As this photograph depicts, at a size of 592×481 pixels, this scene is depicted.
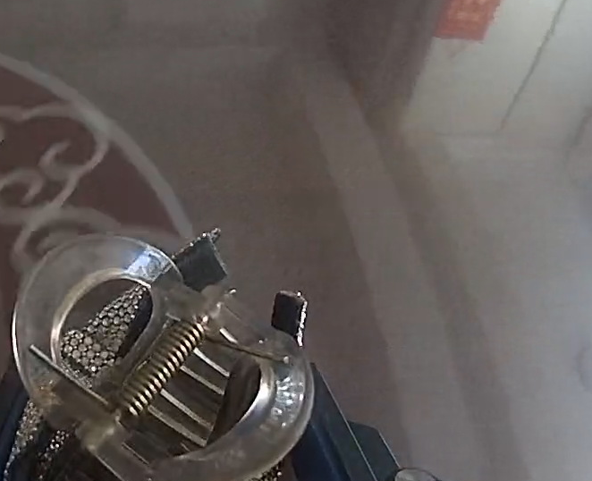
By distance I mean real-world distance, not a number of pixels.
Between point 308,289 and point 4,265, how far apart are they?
0.270 ft

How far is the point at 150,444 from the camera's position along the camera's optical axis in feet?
0.289

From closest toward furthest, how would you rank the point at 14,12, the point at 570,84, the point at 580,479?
the point at 580,479
the point at 14,12
the point at 570,84

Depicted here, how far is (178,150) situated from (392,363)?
9.0cm

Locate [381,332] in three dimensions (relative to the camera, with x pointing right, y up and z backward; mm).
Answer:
(23, -24, -145)

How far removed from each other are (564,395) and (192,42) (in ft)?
0.587

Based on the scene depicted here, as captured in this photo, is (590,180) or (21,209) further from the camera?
(590,180)

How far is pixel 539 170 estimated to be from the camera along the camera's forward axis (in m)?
0.200

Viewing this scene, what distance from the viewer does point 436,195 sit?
0.586ft

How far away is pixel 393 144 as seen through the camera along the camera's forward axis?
0.618 ft

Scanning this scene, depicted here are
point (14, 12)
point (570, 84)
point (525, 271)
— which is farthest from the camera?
point (570, 84)

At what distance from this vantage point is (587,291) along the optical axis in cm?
17.1

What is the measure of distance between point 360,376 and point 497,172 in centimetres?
10.0

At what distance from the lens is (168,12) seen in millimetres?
210

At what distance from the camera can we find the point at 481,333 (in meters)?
0.152

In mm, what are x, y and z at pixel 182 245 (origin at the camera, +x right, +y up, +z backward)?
(-30, -1, -146)

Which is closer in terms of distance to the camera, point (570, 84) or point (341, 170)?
point (341, 170)

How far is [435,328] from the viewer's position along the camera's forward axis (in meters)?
0.150

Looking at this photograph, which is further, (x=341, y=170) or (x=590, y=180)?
(x=590, y=180)

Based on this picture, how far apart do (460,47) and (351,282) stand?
145 mm

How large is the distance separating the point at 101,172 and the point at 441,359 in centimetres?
11.2

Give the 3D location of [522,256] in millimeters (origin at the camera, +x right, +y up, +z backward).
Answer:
(76, -5, -173)

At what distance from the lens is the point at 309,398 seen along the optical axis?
9.6cm
